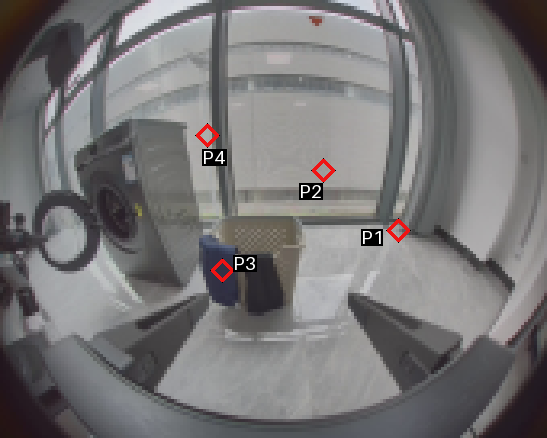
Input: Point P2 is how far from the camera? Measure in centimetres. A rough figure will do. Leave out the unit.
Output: 122
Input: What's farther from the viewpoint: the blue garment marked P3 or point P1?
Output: point P1
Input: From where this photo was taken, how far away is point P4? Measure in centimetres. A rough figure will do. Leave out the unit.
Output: 105
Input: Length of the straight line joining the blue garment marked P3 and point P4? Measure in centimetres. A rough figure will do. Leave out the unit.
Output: 108
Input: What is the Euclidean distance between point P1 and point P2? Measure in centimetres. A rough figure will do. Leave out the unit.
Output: 97
